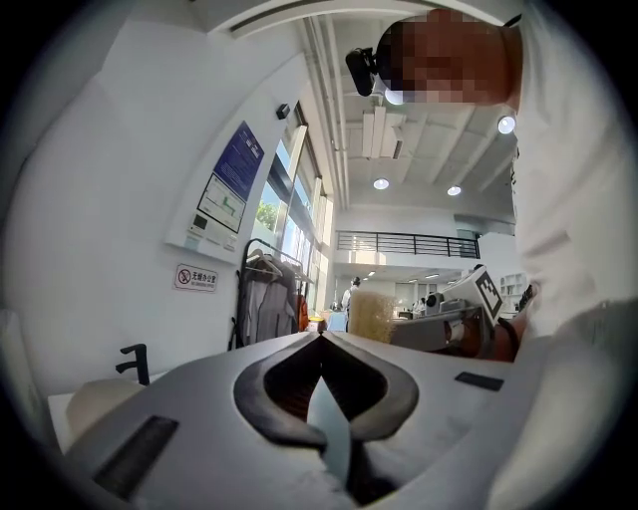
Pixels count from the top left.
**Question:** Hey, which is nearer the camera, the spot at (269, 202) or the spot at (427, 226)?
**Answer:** spot at (269, 202)

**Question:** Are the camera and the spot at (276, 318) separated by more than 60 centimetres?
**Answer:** yes

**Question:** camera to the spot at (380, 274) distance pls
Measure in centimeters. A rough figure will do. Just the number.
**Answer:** 543

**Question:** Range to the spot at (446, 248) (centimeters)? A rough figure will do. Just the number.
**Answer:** 441

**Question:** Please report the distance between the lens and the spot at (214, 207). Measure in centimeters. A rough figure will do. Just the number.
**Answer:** 66

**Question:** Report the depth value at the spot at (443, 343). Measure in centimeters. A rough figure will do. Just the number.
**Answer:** 11

